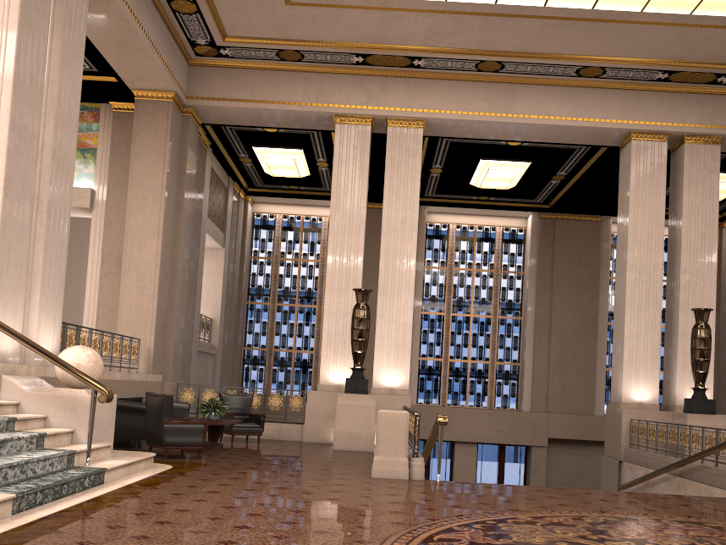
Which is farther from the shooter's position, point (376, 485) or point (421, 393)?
point (421, 393)

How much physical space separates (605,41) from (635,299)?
185 inches

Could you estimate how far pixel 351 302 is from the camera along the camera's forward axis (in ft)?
47.1

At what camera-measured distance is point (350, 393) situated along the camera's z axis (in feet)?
41.5

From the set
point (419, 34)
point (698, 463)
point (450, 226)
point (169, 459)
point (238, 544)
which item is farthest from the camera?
point (450, 226)

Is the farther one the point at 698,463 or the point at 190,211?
the point at 190,211

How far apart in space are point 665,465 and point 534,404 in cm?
904

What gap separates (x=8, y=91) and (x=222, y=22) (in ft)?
19.6

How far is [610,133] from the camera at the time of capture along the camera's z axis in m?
14.9

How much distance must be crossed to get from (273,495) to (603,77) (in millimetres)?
11080

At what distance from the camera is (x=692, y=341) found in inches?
506

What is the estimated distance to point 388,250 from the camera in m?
14.5

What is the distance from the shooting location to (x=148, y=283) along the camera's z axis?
13.8 meters

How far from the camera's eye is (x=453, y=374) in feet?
70.2

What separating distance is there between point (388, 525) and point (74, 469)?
3069mm

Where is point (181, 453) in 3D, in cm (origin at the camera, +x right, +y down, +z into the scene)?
(-246, 245, 995)

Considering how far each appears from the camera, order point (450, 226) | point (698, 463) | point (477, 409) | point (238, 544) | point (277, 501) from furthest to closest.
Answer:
1. point (450, 226)
2. point (477, 409)
3. point (698, 463)
4. point (277, 501)
5. point (238, 544)

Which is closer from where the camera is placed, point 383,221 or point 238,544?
point 238,544

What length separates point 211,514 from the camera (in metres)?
5.63

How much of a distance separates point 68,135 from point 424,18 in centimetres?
628

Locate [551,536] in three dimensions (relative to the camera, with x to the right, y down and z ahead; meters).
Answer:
(1.45, 2.02, 5.54)

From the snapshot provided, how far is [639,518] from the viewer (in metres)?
6.72

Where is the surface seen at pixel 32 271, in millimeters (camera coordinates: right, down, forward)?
(-3974, -8, 9058)
